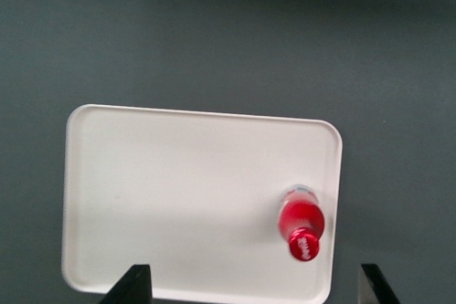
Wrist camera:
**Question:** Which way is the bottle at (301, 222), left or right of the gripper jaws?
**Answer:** right

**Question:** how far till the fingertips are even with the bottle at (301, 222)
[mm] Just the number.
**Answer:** 175

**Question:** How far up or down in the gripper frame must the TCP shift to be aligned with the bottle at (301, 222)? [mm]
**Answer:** down: 39

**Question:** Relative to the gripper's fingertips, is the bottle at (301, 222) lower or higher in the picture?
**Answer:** higher

